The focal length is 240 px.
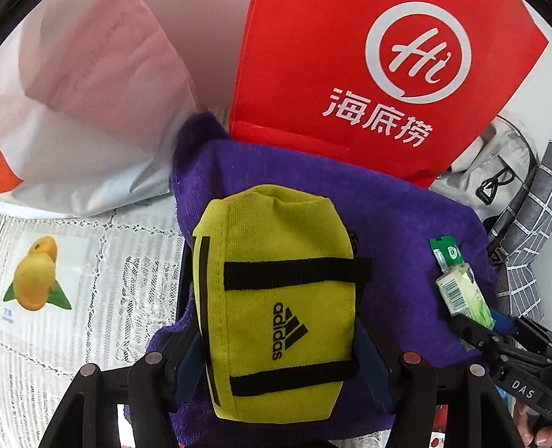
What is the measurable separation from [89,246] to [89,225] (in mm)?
19

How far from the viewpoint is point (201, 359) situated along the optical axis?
0.083 metres

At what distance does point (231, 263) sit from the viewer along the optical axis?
0.087m

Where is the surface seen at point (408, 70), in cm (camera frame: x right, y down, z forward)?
(8.9, -10.9, 12.4)

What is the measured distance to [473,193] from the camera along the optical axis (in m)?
0.233

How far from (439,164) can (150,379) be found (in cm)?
27.6

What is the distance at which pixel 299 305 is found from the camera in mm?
91

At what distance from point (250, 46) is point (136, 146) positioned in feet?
0.313

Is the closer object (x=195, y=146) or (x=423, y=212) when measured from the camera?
(x=195, y=146)

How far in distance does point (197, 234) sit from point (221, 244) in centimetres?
1.5

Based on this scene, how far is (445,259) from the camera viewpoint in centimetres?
22.7

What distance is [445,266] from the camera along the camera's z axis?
0.222 m

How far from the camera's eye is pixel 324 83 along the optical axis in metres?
0.145

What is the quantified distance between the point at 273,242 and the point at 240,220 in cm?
1.5

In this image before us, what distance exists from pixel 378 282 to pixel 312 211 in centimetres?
13.2

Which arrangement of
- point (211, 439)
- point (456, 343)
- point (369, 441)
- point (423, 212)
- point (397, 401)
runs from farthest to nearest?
point (423, 212) → point (456, 343) → point (369, 441) → point (211, 439) → point (397, 401)

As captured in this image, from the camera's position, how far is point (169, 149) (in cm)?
16.2

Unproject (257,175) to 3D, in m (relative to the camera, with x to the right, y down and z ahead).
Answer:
(-0.015, -0.039, 0.191)

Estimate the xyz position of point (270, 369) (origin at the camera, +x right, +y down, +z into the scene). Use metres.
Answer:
(-0.002, 0.058, 0.085)

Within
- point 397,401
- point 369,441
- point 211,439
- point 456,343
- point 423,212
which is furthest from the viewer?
point 423,212

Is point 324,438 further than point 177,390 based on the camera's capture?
Yes

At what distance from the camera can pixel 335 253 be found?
0.100 meters

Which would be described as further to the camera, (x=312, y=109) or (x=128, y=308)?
(x=312, y=109)
